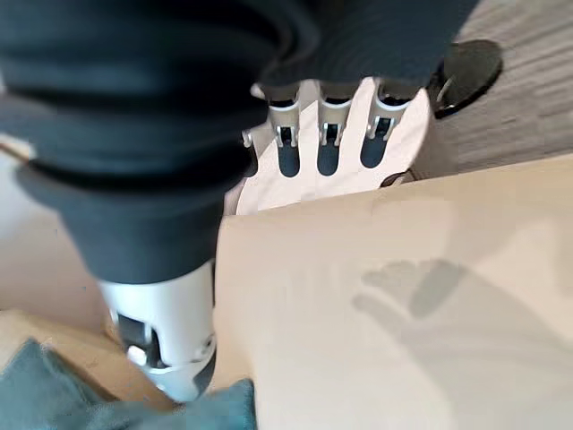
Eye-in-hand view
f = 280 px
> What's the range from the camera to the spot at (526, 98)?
Estimated at 73.5 cm.
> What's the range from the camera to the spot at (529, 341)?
Estimated at 12.5 cm.
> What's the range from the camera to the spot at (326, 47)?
Estimated at 6.3 cm.
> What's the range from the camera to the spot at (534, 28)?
Estimated at 82.6 cm.
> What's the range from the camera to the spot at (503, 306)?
Estimated at 13.6 cm.
